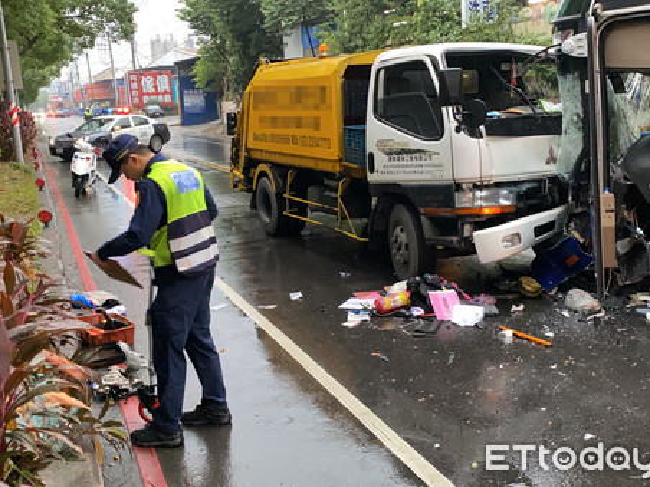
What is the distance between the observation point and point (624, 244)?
5943 millimetres

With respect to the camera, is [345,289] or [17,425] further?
[345,289]

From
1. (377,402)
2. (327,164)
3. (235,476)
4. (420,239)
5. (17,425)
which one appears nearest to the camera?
(17,425)

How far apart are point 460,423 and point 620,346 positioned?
6.33 feet

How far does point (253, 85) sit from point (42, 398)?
28.1 feet

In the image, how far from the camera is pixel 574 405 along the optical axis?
4.62 m

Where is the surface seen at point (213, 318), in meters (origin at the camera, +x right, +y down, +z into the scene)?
(-1.12, 0.75, 6.91)

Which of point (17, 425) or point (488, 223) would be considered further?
point (488, 223)

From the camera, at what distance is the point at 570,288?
281 inches

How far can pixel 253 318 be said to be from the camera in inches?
269

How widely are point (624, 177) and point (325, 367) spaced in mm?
3164

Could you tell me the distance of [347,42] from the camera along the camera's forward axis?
70.5 ft

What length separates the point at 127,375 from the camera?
16.6 feet

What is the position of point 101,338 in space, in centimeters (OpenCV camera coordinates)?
(-167, 71, 514)

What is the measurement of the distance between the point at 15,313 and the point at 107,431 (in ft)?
2.92

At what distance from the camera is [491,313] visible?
6477mm

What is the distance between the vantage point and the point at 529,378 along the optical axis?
16.7ft

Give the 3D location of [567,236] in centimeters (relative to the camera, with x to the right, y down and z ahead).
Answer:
(239, -7, 683)

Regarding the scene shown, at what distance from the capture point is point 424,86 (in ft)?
23.8

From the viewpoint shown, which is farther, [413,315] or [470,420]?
[413,315]

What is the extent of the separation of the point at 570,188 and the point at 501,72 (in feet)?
5.37

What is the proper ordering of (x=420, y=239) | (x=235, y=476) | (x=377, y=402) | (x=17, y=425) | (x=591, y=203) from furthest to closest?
(x=420, y=239) > (x=591, y=203) > (x=377, y=402) > (x=235, y=476) > (x=17, y=425)

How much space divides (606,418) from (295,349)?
99.5 inches
